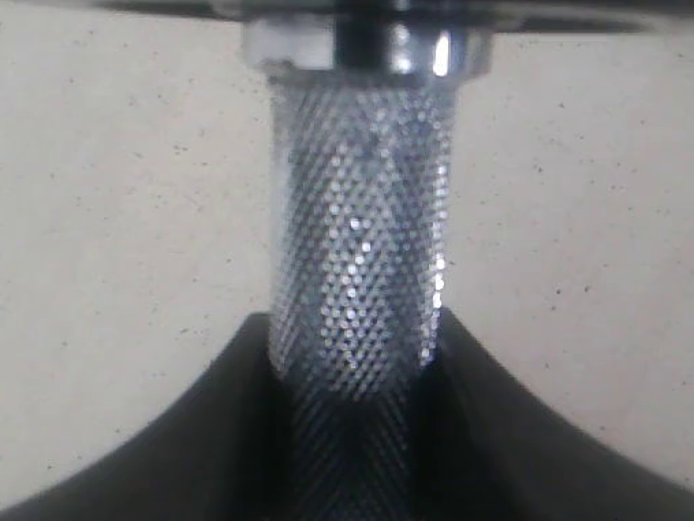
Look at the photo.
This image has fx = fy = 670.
How far away does point (241, 306) sit from the point where this was shot? Use mm. Answer in a sentence.
Answer: The distance between the camera and point (241, 306) comes out to 220 mm.
In this picture, how far from the camera is point (623, 352)? Use mm. Answer in a sentence.
Answer: From where the picture was taken, point (623, 352) is about 186 mm away.
How far would I have to move to get from point (278, 77) to point (241, 306) in a straight line? Use mm. Answer in a sentence.
Answer: Point (241, 306) lies at a distance from point (278, 77) of about 139 mm.
farther from camera: point (249, 469) or point (482, 270)? Answer in a sentence.
Answer: From the camera's viewpoint, the farther of point (249, 469) and point (482, 270) is point (482, 270).
